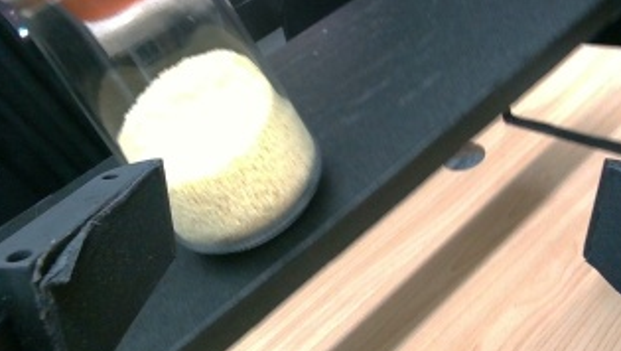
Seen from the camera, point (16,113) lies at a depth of 214.2 cm.
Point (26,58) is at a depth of 209.8 cm.
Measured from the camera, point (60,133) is 211.3 cm away.
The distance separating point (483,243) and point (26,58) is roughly 236.8 cm.
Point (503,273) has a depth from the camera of 31.6 cm.
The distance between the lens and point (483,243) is 34.4 cm.
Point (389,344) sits 31.6 cm from the camera.
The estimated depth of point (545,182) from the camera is 36.3 cm.
